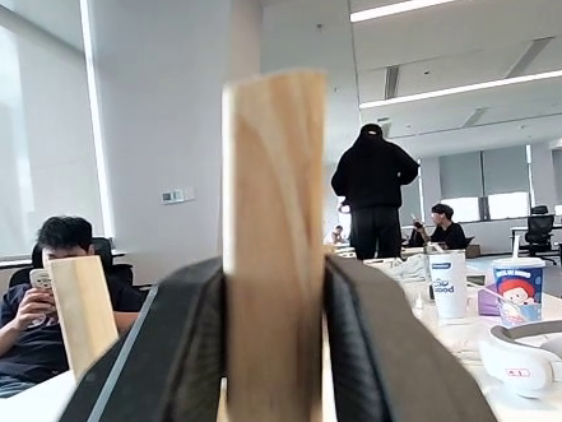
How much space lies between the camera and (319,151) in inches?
3.38

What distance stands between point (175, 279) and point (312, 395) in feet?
0.129

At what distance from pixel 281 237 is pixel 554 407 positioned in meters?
0.559

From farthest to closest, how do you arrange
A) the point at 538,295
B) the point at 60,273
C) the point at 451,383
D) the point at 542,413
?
the point at 538,295 → the point at 542,413 → the point at 60,273 → the point at 451,383

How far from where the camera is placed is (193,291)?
0.238 feet

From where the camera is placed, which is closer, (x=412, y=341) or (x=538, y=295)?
(x=412, y=341)

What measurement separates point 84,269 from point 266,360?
0.677 ft

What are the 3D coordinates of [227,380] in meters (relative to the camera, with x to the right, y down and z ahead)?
(-0.012, 0.038, 0.082)

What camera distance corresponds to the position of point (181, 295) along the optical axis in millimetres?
72

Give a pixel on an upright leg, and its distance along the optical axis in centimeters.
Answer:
[277, 149], 8.4 centimeters

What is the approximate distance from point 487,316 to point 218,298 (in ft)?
3.434

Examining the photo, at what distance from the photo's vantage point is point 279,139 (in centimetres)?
8.4

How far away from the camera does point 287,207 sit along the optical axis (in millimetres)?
83

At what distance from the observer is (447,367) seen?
0.061 meters

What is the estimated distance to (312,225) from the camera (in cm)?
8.4

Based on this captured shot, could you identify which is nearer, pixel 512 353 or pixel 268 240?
pixel 268 240

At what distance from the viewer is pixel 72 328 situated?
232mm

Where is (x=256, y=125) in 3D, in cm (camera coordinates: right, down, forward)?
(-0.5, -1.8, 8.5)
